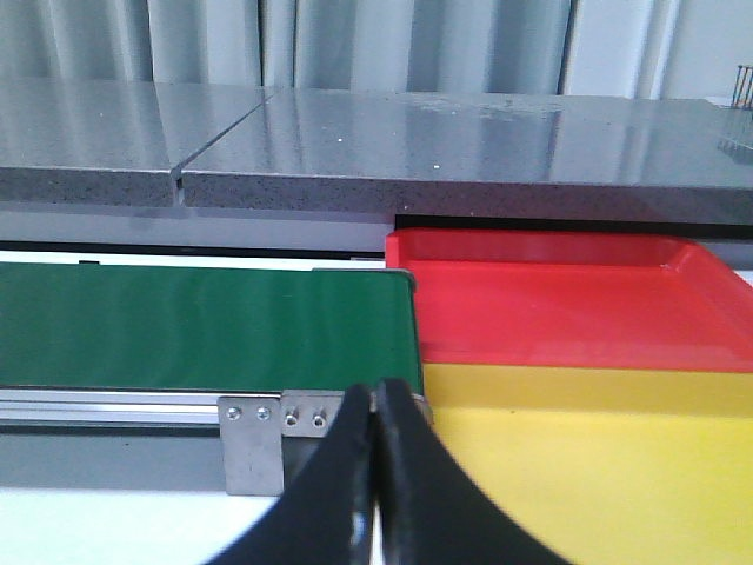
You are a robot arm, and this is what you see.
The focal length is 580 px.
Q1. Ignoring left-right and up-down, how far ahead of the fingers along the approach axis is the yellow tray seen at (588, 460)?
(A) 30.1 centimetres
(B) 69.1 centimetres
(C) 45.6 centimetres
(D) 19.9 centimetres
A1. D

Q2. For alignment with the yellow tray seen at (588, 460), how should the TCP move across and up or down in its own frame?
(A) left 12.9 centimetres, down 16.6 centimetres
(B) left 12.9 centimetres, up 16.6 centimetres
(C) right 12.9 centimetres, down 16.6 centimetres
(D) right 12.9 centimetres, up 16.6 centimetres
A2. C

